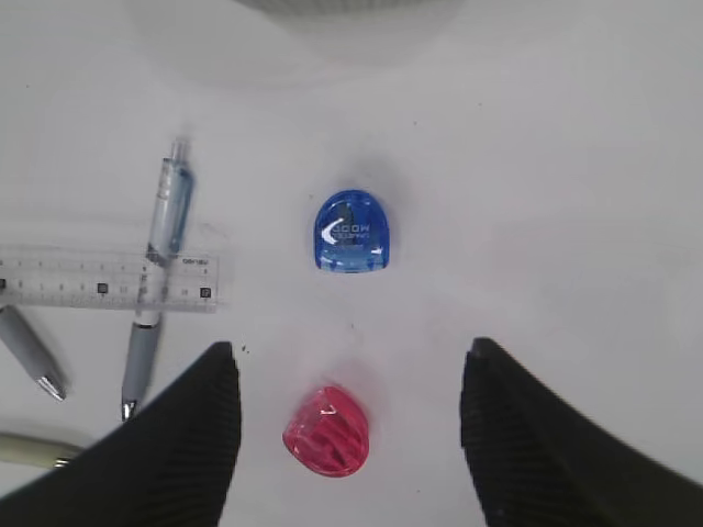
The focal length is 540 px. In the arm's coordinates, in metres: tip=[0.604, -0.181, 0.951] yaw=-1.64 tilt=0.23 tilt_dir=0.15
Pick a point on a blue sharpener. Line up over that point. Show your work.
Blue sharpener: at (352, 232)
Spot straight below the gripper: (357, 238)
Error right in the picture ≈ -0.003 m
Error up in the picture ≈ 0.004 m
Picture right, in the arm's axes = (cos(yaw), sin(yaw)) = (cos(-1.64), sin(-1.64)) = (-0.069, -0.998)
Picture up, in the arm's axes = (-sin(yaw), cos(yaw)) = (0.998, -0.069)
Move = error right × picture right + error up × picture up = -0.003 × (-0.069, -0.998) + 0.004 × (0.998, -0.069) = (0.004, 0.003) m
New position = tip + move = (0.604, -0.181) + (0.004, 0.003) = (0.608, -0.178) m
Distance to move = √(0.004² + 0.003²) = 0.005 m
Already lined up (within 0.02 m)? 0.005 < 0.02, so yes
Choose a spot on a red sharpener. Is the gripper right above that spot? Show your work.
Red sharpener: at (328, 429)
Spot straight below the gripper: (357, 238)
Error right in the picture ≈ -0.014 m
Error up in the picture ≈ -0.096 m
Picture right, in the arm's axes = (cos(yaw), sin(yaw)) = (cos(-1.64), sin(-1.64)) = (-0.069, -0.998)
Picture up, in the arm's axes = (-sin(yaw), cos(yaw)) = (0.998, -0.069)
Move = error right × picture right + error up × picture up = -0.014 × (-0.069, -0.998) + (-0.096) × (0.998, -0.069) = (-0.095, 0.021) m
New position = tip + move = (0.604, -0.181) + (-0.095, 0.021) = (0.509, -0.160) m
Distance to move = √((-0.095)² + 0.021²) = 0.097 m
Lined up (within 0.02 m)? 0.097 ≥ 0.02, so no
